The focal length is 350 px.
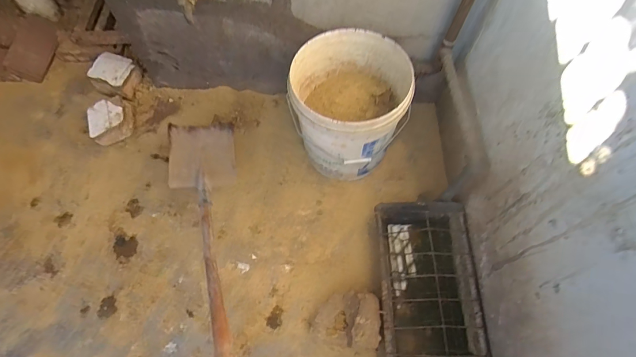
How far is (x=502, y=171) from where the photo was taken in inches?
30.65

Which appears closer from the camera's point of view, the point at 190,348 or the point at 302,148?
the point at 190,348

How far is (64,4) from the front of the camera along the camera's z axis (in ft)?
4.467

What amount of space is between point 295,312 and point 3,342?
2.516 feet

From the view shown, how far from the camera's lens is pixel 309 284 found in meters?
0.955

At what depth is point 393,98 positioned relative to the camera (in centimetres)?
99.3

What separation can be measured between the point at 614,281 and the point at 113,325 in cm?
107.4

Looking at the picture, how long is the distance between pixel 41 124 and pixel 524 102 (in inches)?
57.30

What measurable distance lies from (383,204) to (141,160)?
2.567ft

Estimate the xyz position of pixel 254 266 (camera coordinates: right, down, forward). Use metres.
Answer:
(-0.178, 0.249, 0.982)

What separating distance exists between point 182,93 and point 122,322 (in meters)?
0.758

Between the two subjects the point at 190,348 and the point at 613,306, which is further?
the point at 190,348

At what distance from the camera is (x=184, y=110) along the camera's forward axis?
4.019ft

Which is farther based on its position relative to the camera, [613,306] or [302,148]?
[302,148]

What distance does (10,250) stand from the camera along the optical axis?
101.0cm

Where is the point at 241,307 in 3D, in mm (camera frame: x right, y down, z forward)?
(-204, 345, 930)

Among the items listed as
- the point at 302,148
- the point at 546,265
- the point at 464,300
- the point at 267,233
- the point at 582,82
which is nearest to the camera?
the point at 582,82

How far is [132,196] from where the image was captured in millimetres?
1087

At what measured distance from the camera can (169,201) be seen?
3.520 feet

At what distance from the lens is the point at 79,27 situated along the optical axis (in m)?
1.210

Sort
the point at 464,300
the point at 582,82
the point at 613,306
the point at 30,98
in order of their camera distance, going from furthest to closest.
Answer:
the point at 30,98 > the point at 464,300 > the point at 582,82 > the point at 613,306

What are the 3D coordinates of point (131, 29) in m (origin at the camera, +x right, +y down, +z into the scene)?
(-0.544, -0.436, 1.018)

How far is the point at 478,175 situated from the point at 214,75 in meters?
0.872
